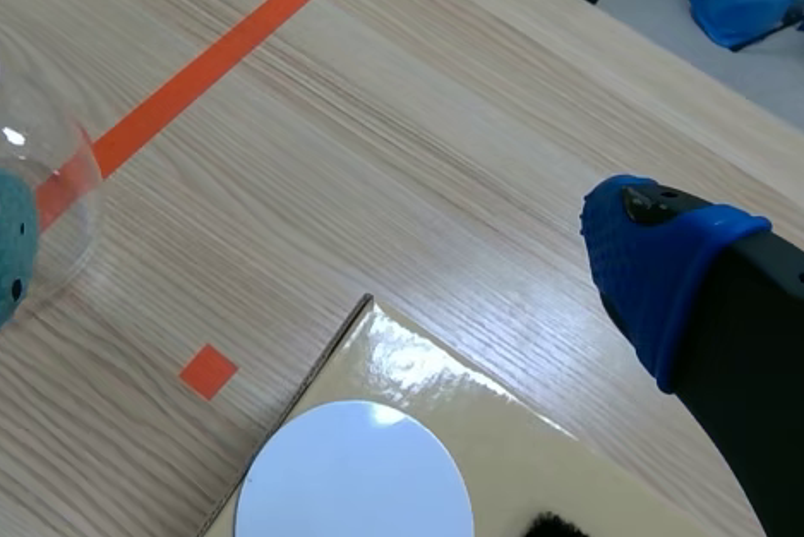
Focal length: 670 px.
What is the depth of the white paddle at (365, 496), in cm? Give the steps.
Real span ≈ 6.9 cm
Endpoints: (237, 496), (468, 496)
Apparent span = 468 - 237 = 231 px
Depth = focal length * real span / apparent span = 670 * 6.9 / 231 = 20.0 cm
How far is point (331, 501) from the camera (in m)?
0.194
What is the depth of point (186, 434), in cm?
29.2
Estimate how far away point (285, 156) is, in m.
0.379
